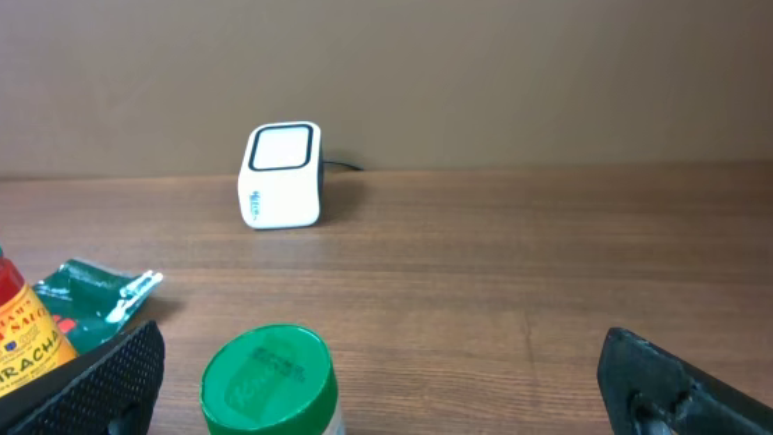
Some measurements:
**Question:** If the image is cropped to the columns between its right edge and the bottle at (3, 342)'s center, is the green ribbed lid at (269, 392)'s center inside the crop?
A) yes
B) no
**Answer:** A

**Question:** From the camera's view, is it false that the green ribbed lid is to the left of the gripper?
A) yes
B) no
**Answer:** B

**Question:** To centre the bottle at (3, 342), which direction would be counterproductive to pan, right or left?
A) left
B) right
**Answer:** B

